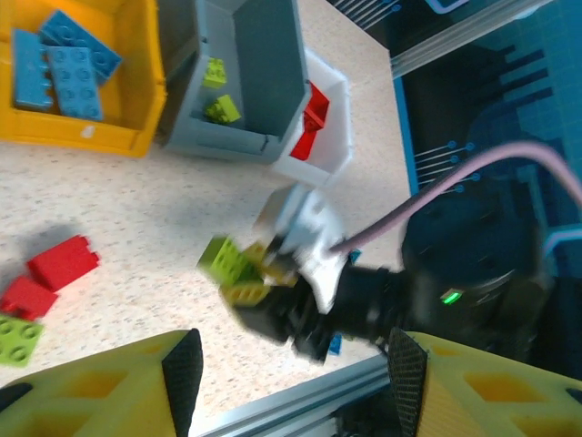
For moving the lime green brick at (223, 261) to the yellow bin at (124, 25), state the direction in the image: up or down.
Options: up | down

up

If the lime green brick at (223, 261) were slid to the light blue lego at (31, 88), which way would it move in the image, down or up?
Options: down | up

up

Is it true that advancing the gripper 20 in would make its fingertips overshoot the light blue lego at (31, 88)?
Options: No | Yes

Yes

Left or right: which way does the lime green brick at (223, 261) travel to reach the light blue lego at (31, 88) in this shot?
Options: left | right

left

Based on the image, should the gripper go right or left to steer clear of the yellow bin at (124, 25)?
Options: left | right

right

